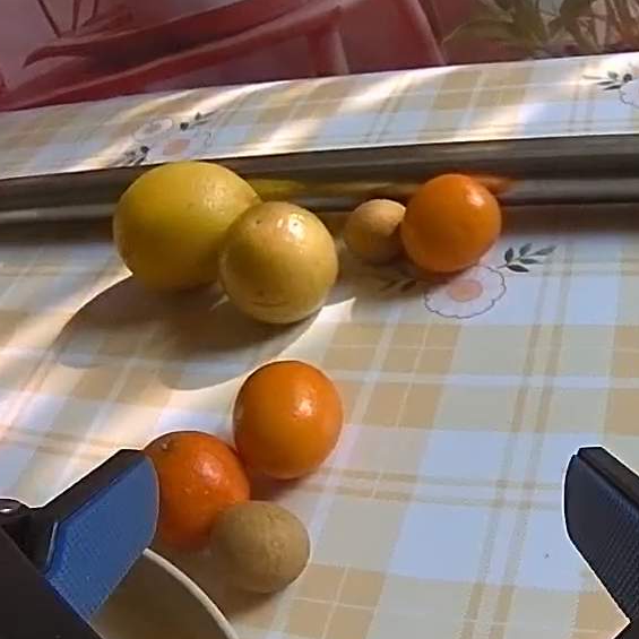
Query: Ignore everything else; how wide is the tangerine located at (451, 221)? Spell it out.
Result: four centimetres
